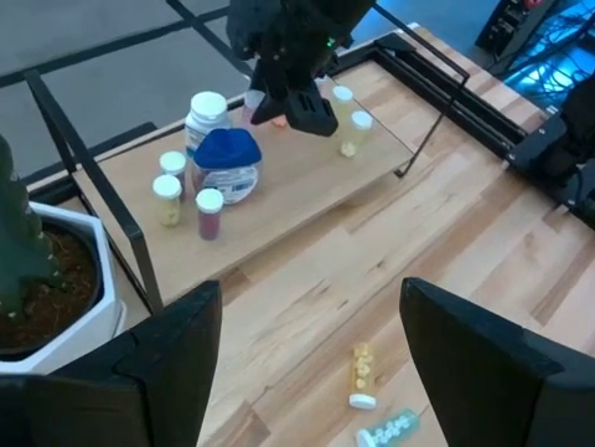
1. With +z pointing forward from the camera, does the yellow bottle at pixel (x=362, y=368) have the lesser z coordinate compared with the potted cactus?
No
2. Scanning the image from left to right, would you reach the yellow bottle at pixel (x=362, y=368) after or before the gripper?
After
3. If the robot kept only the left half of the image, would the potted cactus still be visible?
Yes
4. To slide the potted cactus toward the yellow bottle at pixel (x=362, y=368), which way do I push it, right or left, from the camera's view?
Right
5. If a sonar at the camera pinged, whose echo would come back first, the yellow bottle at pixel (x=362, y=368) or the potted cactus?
The potted cactus
